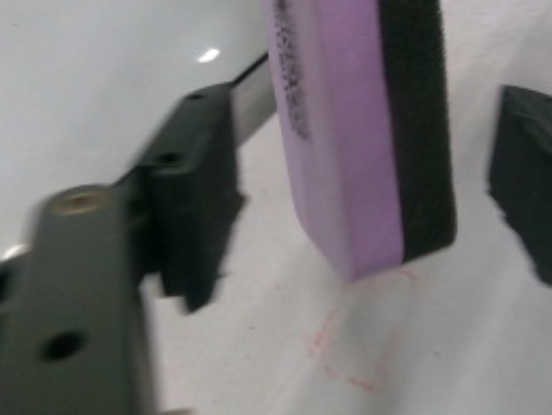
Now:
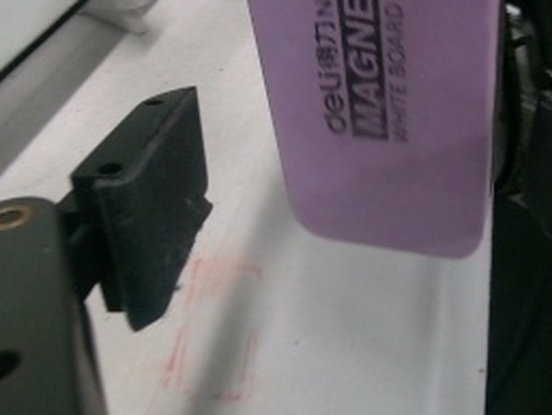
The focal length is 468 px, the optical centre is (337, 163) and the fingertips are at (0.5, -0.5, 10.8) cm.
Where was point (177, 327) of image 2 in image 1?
[330, 311]
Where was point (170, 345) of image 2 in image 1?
[321, 323]
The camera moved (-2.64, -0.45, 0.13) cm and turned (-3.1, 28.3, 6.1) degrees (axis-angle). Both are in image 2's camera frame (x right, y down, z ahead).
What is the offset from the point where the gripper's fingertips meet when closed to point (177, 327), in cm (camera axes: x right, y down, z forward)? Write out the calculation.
Match in image 1: (330, 311)
Lens distortion: small
Without the rotation = (330, 311) rotated by (3.1, -28.3, -6.1) degrees = (97, 314)
Disparity in x = 97 − 177 = -80 px
Pixels from centre = 97 − 337 = -240 px
Depth = (focal length × move right − pixels from centre × move ahead) / disparity = (468 × (-2.64) − (-240) × 0.13) / (-80) = (-1235.52 − (-31.2)) / (-80) = -1204.32 / (-80) = 15.1 cm
Right of the camera = (x − centre x) × depth / focal length = (177 − 337) × 15.1 / 468 = -5.2 cm
Down from the camera = (y − centre y) × depth / focal length = (327 − 163) × 15.1 / 468 = 5.3 cm
Offset = (right, down, depth) − fingertips = (-5.2, 5.3, 15.1) − (0.5, -0.5, 10.8) = (-5.7, 5.8, 4.3) cm
Between the fingers? no
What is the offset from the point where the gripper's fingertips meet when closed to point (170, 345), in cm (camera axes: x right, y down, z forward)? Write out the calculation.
Match in image 1: (321, 323)
Lens distortion: small
Without the rotation = (321, 323) rotated by (3.1, -28.3, -6.1) degrees = (87, 330)
Disparity in x = 87 − 170 = -83 px
Pixels from centre = 87 − 337 = -250 px
Depth = (focal length × move right − pixels from centre × move ahead) / disparity = (468 × (-2.64) − (-250) × 0.13) / (-83) = (-1235.52 − (-32.5)) / (-83) = -1203.02 / (-83) = 14.5 cm
Right of the camera = (x − centre x) × depth / focal length = (170 − 337) × 14.5 / 468 = -5.2 cm
Down from the camera = (y − centre y) × depth / focal length = (345 − 163) × 14.5 / 468 = 5.6 cm
Offset = (right, down, depth) − fingertips = (-5.2, 5.6, 14.5) − (0.5, -0.5, 10.8) = (-5.7, 6.1, 3.7) cm
Between the fingers? no
